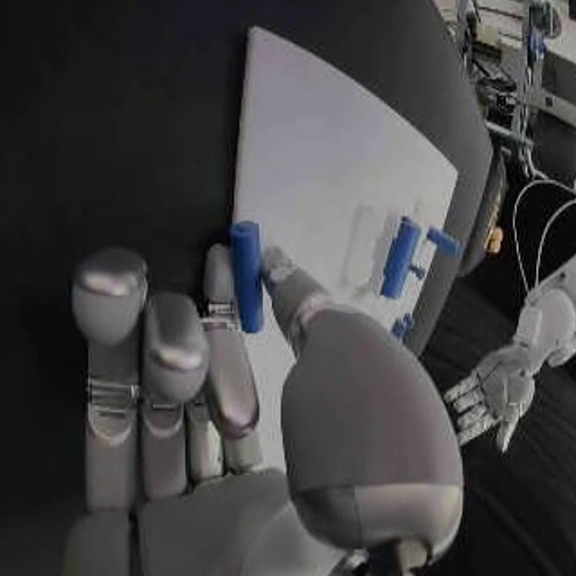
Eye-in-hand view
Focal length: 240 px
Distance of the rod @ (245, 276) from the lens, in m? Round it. approximately 0.13 m
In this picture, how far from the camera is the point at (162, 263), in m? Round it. approximately 0.11 m
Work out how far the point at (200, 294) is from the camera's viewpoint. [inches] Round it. approximately 5 in
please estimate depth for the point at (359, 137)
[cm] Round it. approximately 16 cm
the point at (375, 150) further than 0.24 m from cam no
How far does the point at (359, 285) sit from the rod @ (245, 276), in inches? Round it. approximately 5 in
